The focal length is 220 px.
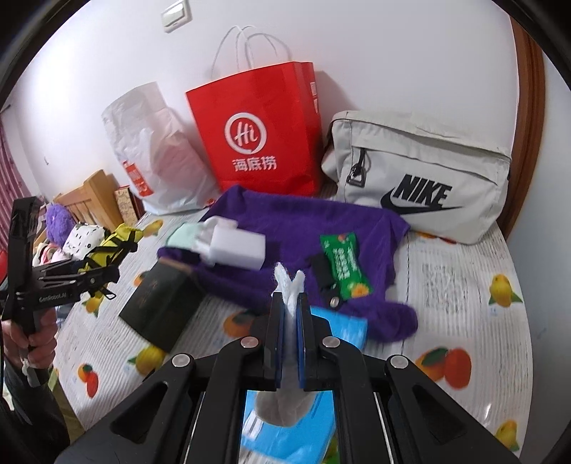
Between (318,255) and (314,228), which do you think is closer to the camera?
(318,255)

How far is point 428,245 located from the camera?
1.026ft

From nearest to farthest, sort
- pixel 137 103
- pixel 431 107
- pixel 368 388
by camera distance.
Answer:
pixel 368 388 < pixel 137 103 < pixel 431 107

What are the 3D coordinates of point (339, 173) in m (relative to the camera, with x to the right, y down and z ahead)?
(0.087, -0.123, 0.371)

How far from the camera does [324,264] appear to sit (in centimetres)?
30.7

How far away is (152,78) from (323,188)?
1.916 ft

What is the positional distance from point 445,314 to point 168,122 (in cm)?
60.4

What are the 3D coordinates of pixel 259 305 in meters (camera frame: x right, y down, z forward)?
(-0.038, 0.078, 0.266)

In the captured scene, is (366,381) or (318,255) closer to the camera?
(366,381)

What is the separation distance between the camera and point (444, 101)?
0.974 ft

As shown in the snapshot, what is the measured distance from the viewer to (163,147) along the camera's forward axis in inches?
14.86

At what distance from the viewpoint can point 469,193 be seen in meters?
0.253

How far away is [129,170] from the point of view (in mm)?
386

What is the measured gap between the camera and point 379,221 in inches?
12.92

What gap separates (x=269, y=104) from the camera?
12.41 inches

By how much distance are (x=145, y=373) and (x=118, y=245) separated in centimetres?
18.6

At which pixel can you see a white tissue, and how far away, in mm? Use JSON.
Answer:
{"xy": [290, 285], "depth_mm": 123}

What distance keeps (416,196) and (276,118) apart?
26.2 cm
